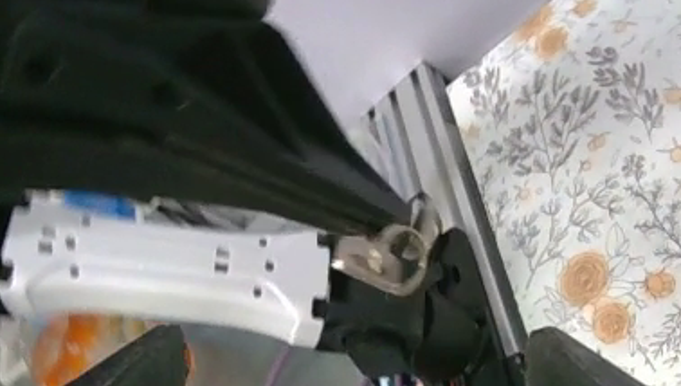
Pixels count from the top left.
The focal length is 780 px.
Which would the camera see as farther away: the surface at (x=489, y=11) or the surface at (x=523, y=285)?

the surface at (x=489, y=11)

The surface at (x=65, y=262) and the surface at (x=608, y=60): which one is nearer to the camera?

the surface at (x=65, y=262)

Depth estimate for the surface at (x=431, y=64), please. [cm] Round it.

78 centimeters

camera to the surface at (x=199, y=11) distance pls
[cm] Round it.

23 centimeters

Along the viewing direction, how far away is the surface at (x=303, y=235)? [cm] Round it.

49 centimeters

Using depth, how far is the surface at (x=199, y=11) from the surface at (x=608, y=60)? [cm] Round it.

45 centimeters

